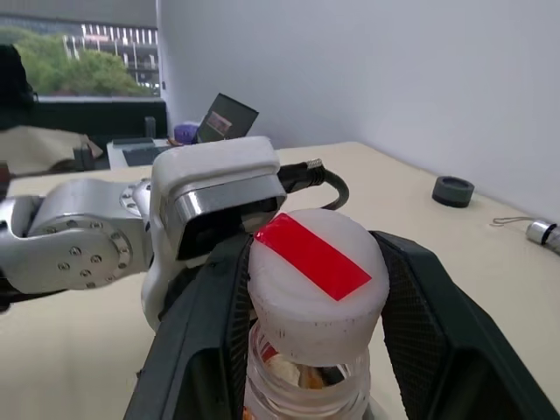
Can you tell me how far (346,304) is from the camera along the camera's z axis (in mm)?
76

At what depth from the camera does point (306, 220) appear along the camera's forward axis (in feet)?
0.31

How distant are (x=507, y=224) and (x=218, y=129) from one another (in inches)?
30.31

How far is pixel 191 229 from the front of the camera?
124 millimetres

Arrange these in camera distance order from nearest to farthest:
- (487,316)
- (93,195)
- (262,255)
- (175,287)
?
(487,316)
(262,255)
(175,287)
(93,195)

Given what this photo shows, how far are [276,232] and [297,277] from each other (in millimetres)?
15

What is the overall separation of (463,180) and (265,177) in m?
0.59

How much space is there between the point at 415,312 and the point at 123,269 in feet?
0.60

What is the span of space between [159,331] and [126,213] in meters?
0.15

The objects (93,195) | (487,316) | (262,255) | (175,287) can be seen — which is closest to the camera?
(487,316)

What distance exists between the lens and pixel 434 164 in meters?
0.72

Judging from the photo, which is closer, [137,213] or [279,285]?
[279,285]

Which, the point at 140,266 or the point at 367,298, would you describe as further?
the point at 140,266

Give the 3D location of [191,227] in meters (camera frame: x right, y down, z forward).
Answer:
(-0.030, 0.006, 0.123)

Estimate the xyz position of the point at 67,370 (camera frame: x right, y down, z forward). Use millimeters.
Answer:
(-163, 125, 268)

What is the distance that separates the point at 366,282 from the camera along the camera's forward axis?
0.262 feet

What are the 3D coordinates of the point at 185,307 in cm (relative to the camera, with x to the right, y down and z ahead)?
(-1.7, 1.9, 6.6)

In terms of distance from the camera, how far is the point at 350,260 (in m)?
0.08

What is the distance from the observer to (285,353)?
0.09 meters

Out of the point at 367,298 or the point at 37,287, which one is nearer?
the point at 367,298

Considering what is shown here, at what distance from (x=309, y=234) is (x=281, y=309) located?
0.02m

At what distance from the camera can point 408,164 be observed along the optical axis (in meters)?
0.78

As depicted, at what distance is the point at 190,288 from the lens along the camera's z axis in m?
0.07
